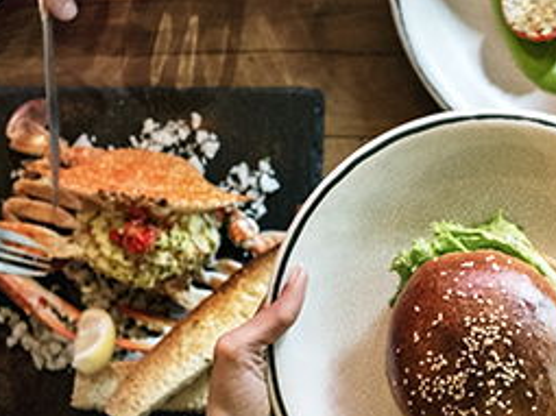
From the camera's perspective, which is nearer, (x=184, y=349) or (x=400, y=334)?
(x=400, y=334)

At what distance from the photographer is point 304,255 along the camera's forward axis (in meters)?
1.78

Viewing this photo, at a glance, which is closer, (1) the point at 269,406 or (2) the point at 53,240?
(1) the point at 269,406

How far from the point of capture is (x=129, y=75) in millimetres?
2176

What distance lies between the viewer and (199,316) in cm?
204

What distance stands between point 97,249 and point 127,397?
25 cm

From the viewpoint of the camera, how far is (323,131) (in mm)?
2147

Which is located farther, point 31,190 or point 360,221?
point 31,190

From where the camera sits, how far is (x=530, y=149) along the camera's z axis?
1776mm

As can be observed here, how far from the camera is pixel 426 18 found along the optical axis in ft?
6.78

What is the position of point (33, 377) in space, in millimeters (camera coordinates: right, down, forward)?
(-420, 292, 2130)

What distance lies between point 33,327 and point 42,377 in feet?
0.29

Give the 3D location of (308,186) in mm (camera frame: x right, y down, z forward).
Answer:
(51, -37, 2128)

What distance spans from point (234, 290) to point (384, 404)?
0.36 m

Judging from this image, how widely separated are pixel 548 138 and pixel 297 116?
0.52 m

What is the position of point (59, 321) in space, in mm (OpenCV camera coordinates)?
(-368, 191, 2094)

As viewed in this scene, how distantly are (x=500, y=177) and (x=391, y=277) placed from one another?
0.21 m

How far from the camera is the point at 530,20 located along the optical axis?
2.04 metres

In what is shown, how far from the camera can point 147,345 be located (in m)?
2.08

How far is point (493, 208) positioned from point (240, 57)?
57cm

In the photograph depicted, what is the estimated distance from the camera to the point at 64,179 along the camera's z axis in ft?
6.77
